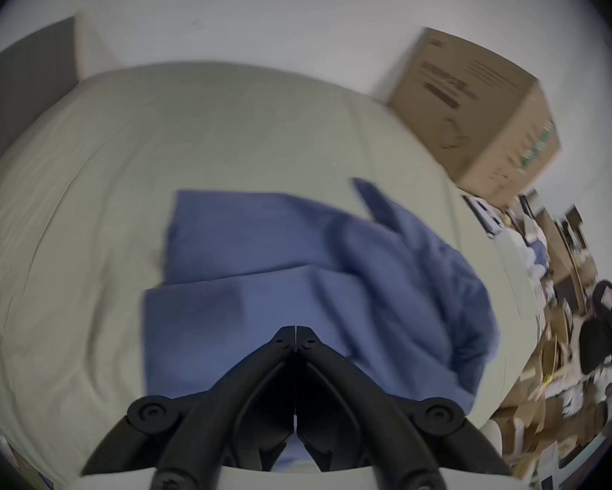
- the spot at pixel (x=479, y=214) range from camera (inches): 20.1
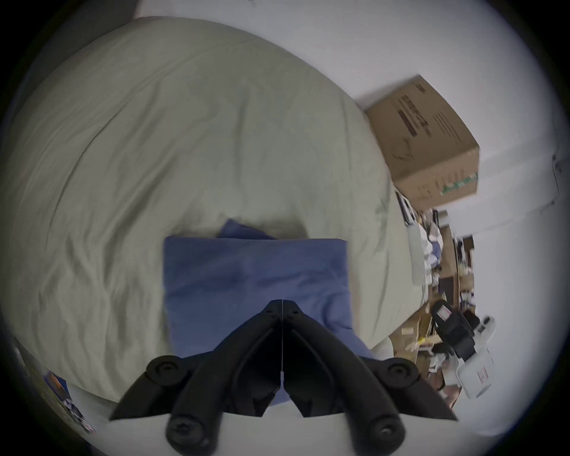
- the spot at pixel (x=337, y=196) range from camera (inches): 13.4
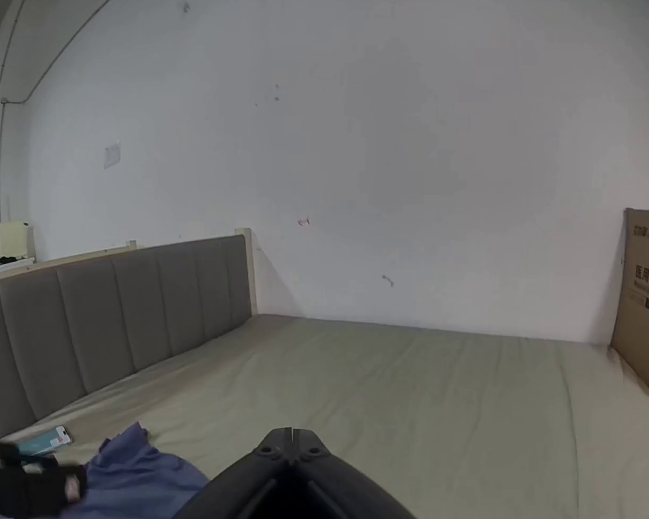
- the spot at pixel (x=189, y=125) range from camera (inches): 52.9
